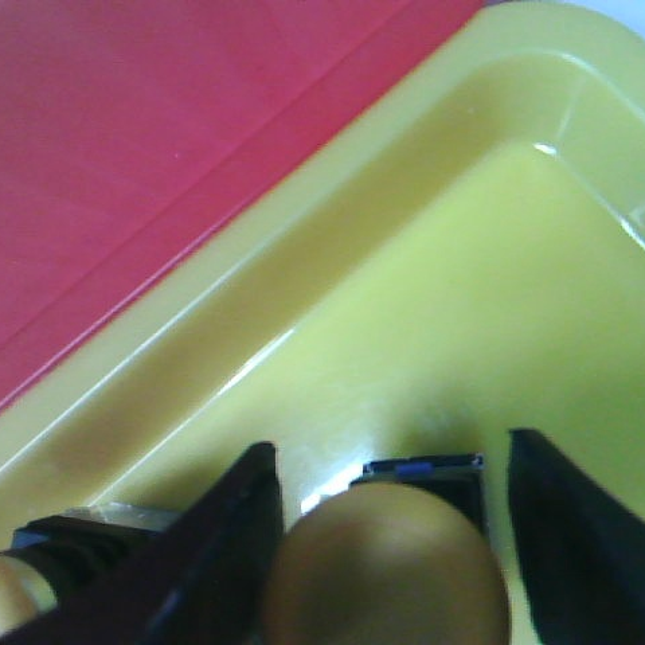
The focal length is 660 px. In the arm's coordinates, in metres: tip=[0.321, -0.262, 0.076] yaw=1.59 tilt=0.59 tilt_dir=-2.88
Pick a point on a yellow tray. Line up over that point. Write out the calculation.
Yellow tray: pixel (543, 241)
Going straight down, the gripper lands at: (405, 488)
Gap right in the picture: about 0.030 m
Gap up in the picture: about 0.061 m
Picture right, in the arm's axes = (cos(yaw), sin(yaw)) = (cos(1.59), sin(1.59)) = (-0.019, 1.000)
Picture up, in the arm's axes = (-sin(yaw), cos(yaw)) = (-1.000, -0.019)
Move = gap right * picture right + gap up * picture up = 0.030 * (-0.019, 1.000) + 0.061 * (-1.000, -0.019) = (-0.062, 0.029) m
Target = tip + move = (0.321, -0.262) + (-0.062, 0.029) = (0.259, -0.233) m
Length of the move = sqrt((-0.062)^2 + 0.029^2) = 0.068 m
Already lined up (within 0.02 m)? 0.068 >= 0.02, so no
